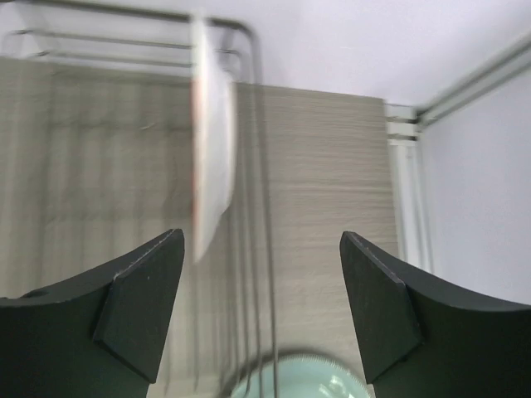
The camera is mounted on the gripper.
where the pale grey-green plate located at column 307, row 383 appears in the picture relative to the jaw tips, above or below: Below
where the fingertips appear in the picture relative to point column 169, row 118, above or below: Below
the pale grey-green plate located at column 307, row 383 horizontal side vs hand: Right
